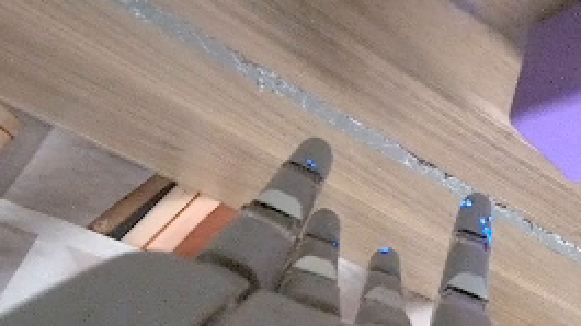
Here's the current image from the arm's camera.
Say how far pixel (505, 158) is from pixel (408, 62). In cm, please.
7.5

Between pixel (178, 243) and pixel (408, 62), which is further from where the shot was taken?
pixel (178, 243)

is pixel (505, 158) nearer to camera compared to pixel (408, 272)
Yes.

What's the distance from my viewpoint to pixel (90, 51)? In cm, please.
34.5

